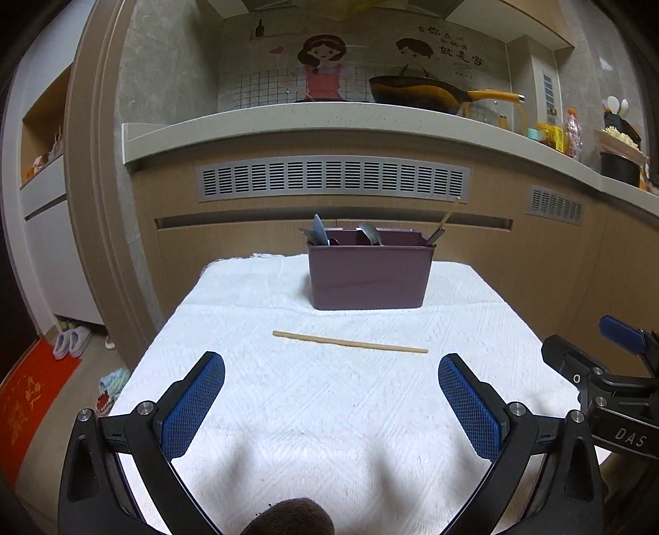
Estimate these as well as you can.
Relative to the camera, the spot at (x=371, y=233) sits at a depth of 39.3 centimetres.
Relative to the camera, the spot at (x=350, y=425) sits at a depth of 21.2 centimetres.
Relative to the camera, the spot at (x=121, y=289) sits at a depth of 44.9 centimetres.
